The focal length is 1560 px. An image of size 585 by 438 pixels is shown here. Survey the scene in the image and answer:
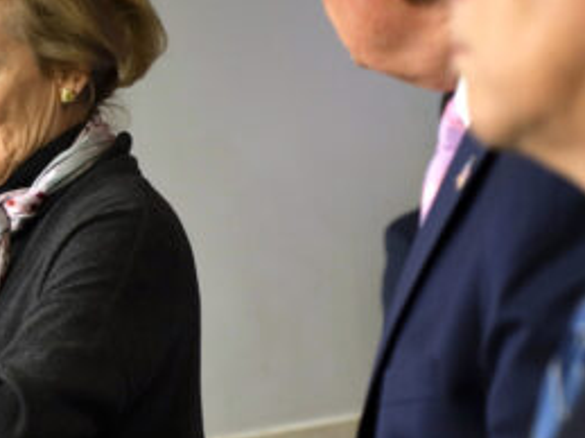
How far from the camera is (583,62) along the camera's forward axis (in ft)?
2.57

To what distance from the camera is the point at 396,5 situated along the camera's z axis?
130 cm

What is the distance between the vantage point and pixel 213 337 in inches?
183

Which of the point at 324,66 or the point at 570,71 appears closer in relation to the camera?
the point at 570,71

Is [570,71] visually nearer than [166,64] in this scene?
Yes

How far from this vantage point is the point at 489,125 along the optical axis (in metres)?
0.83

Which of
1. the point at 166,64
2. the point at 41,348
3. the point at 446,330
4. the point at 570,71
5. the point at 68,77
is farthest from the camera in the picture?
the point at 166,64

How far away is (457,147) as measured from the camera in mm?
1318

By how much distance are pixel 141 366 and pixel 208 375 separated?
2.91m

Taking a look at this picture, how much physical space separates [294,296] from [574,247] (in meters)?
3.66

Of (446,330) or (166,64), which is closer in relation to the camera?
(446,330)

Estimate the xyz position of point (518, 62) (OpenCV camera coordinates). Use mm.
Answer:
(115, -80, 801)

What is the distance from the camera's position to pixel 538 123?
0.81m

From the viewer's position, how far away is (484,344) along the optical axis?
1169 millimetres

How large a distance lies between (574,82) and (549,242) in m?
0.39

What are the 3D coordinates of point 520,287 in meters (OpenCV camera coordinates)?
(0.17, 0.05, 1.15)

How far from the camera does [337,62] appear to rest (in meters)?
4.92

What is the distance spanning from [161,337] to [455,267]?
0.62 m

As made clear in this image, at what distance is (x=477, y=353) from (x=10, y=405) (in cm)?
62

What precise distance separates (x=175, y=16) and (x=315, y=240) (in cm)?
83

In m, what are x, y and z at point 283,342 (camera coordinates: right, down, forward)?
(-0.03, 0.38, 4.79)

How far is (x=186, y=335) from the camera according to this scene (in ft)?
6.00

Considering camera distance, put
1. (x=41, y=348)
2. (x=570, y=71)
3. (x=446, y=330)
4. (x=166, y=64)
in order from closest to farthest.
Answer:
(x=570, y=71) < (x=446, y=330) < (x=41, y=348) < (x=166, y=64)
